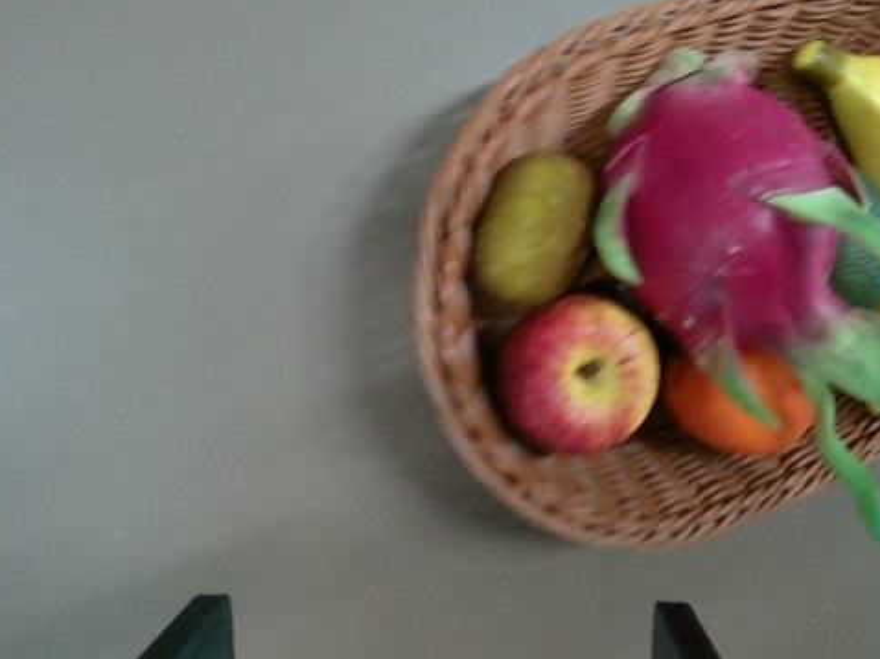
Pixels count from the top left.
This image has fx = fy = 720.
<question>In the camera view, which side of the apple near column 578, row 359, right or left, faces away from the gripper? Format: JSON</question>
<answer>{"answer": "right"}</answer>
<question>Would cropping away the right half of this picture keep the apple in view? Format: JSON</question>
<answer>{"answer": "no"}</answer>
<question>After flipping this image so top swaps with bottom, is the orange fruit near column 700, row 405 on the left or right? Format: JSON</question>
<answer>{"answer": "right"}</answer>
